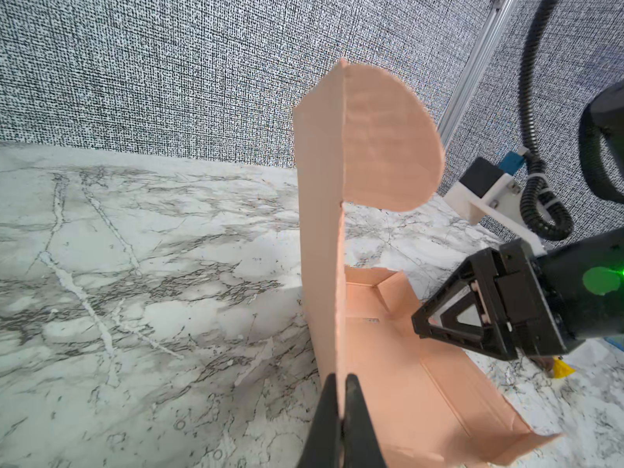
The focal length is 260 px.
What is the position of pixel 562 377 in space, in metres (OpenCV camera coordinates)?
(0.279, 0.150, 0.263)

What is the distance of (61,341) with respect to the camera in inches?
8.02

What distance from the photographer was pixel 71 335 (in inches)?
8.20

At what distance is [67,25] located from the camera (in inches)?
15.45

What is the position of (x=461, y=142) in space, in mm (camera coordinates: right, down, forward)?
(431, -246, 719)

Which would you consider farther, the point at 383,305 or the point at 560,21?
the point at 560,21

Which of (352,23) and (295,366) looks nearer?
(295,366)

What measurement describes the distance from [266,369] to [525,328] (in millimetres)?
190

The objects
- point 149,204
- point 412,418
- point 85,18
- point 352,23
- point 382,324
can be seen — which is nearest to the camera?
point 412,418

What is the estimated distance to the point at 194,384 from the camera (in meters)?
0.196

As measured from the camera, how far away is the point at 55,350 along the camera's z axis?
0.651ft

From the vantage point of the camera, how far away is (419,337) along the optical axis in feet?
0.767

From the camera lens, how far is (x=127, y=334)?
0.217m

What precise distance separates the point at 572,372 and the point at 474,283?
256mm

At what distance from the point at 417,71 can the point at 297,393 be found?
2.324ft

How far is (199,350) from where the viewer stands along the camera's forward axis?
0.218m

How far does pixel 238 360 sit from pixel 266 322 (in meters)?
0.042
